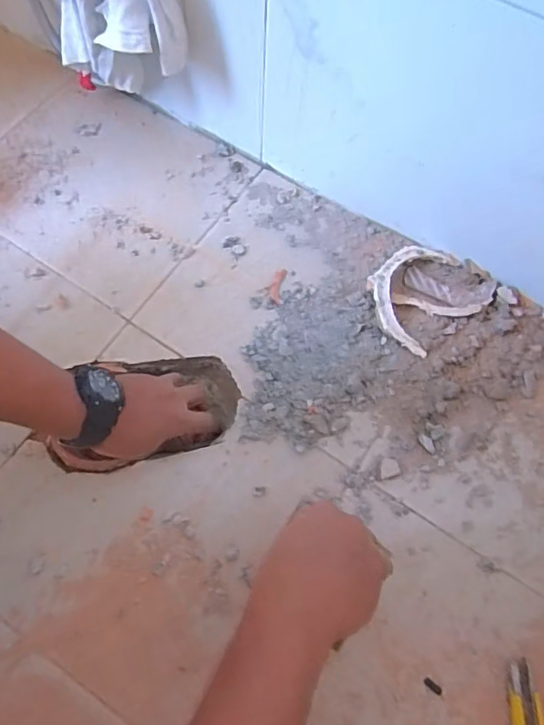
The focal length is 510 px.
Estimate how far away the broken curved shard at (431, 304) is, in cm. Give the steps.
Edge pixels: (381, 329), (461, 263)
Physical size ~ 11.9 cm
Apparent size = sqrt((461 - 381)**2 + (329 - 263)**2) = 104 px
Distance = focal length * physical size / apparent size = 510 * 11.9 / 104 = 58.4 cm
